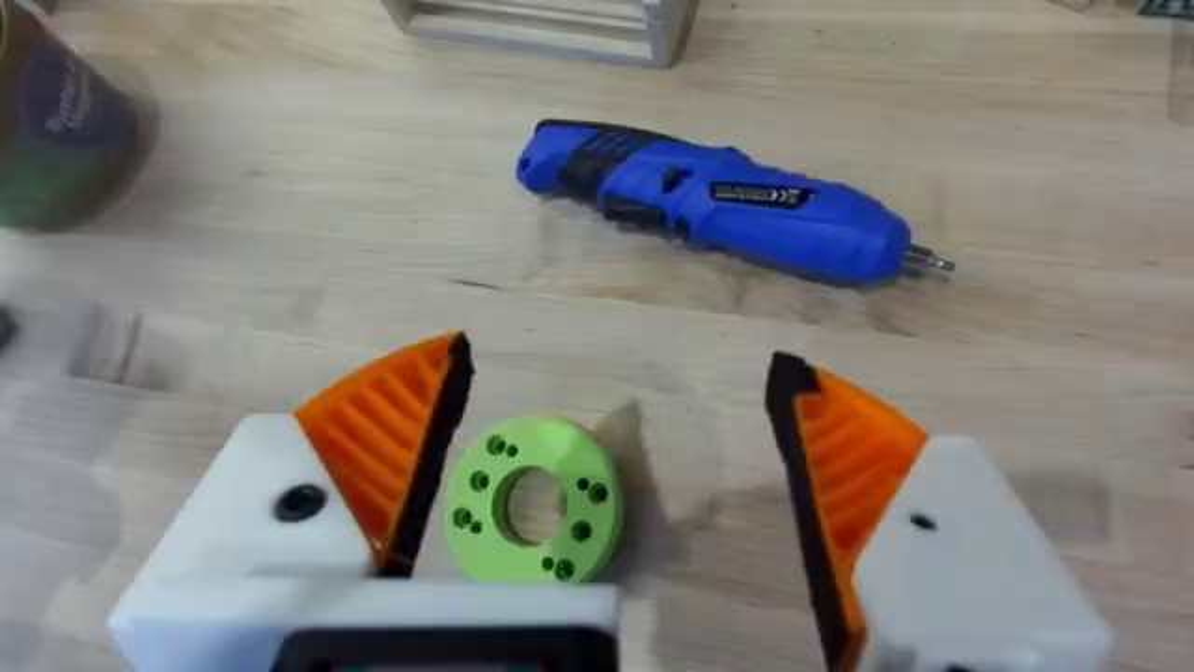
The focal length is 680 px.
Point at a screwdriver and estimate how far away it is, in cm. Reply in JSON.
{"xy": [681, 189], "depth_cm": 33.9}
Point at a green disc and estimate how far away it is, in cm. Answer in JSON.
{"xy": [528, 445], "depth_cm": 33.7}
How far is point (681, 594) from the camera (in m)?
0.324
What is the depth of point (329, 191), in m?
0.425
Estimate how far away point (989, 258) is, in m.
0.341
